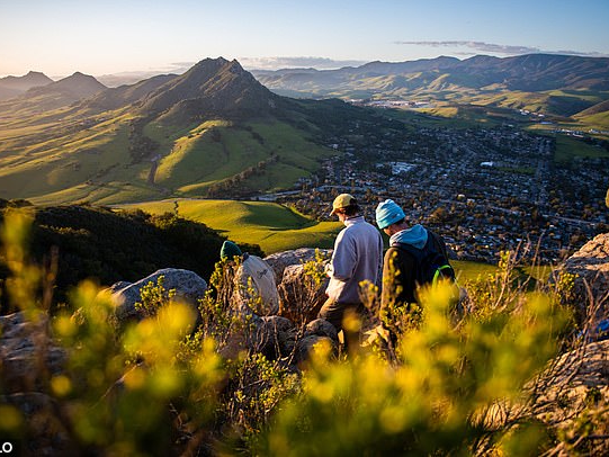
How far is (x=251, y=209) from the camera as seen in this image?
74.0 m

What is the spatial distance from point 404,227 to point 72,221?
2305 cm

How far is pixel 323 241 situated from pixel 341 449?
157 ft

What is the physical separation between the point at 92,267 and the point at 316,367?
16.3 metres

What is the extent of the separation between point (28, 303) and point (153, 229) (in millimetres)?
24819

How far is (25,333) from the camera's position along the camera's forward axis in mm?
3515

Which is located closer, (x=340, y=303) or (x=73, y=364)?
(x=73, y=364)

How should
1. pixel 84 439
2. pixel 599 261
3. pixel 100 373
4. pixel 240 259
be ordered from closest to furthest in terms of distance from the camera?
pixel 84 439 → pixel 100 373 → pixel 240 259 → pixel 599 261

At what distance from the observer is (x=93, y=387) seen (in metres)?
2.43

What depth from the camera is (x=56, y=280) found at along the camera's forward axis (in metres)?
14.3

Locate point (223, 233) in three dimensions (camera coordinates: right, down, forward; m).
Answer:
(-12.90, 0.83, 57.63)

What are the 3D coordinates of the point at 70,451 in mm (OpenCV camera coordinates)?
(-1527, 1457, 2332)

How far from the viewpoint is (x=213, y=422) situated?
4.33m

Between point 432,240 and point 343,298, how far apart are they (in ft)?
9.31

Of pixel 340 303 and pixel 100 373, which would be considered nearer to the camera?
pixel 100 373

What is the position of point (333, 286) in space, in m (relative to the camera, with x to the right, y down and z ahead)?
(0.65, 1.31, 8.25)

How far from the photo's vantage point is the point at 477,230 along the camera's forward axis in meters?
65.6

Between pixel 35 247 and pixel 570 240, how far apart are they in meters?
68.5

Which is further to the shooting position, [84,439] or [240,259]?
[240,259]

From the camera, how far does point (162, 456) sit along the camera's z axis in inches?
103

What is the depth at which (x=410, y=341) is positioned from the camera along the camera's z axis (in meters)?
2.57

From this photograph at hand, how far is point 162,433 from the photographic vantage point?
7.79 feet

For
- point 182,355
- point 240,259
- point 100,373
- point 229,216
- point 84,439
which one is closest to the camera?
point 84,439
